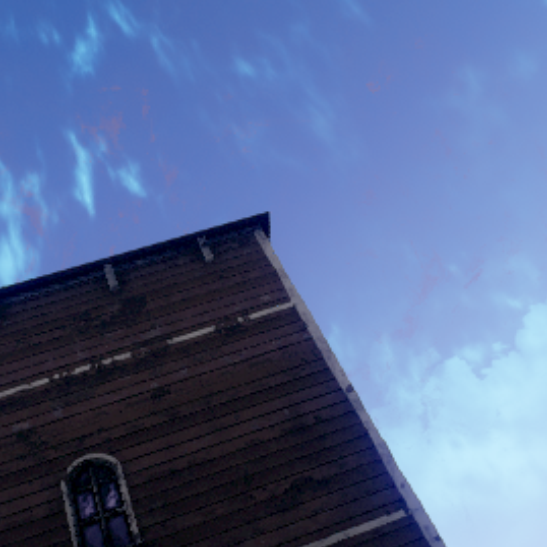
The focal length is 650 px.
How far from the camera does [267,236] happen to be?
41.7ft

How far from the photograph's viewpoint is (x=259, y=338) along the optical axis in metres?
10.5

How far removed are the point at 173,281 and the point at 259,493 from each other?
171 inches

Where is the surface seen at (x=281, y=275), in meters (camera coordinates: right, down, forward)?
(0.12, 0.09, 11.52)

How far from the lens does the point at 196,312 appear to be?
10980mm

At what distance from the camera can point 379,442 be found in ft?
29.9

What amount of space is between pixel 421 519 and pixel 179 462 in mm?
3368

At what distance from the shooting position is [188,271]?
1169 cm

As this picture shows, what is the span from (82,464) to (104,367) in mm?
1753

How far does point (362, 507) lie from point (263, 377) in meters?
2.54

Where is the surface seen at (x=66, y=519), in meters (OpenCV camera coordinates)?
(-2.82, 3.35, 8.36)

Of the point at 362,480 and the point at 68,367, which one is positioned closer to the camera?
the point at 362,480

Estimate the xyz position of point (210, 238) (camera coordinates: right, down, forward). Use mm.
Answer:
(-1198, -590, 12231)

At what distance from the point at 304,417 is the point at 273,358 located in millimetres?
1198

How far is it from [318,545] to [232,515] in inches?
47.0

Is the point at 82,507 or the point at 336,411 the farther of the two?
the point at 336,411

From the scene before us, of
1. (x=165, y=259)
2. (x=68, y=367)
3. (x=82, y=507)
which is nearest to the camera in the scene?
(x=82, y=507)

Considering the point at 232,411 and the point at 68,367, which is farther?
the point at 68,367

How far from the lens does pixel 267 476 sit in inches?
345

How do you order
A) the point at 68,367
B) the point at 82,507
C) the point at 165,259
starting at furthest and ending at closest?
the point at 165,259 → the point at 68,367 → the point at 82,507

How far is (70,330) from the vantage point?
1077cm

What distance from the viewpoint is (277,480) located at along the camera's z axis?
8.73 metres

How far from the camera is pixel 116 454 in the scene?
907 centimetres
